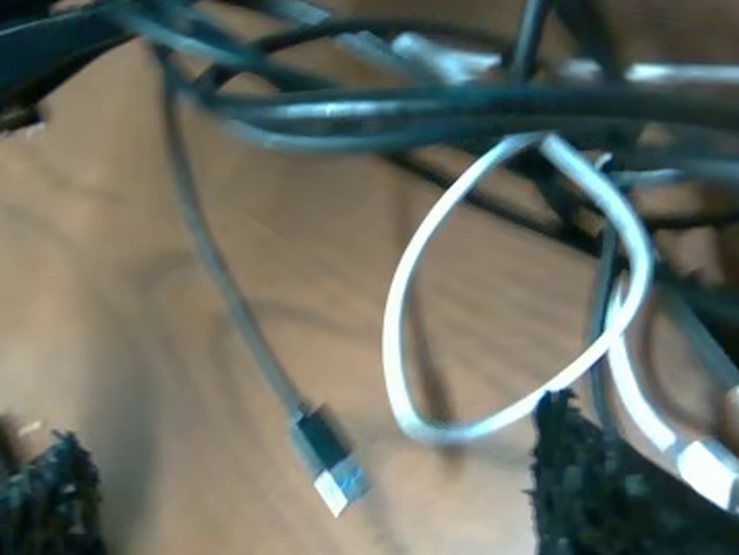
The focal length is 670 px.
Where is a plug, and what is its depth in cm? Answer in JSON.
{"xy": [316, 434], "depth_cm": 26.9}
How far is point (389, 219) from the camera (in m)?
0.273
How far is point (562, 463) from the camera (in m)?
0.081
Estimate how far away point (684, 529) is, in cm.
6.0
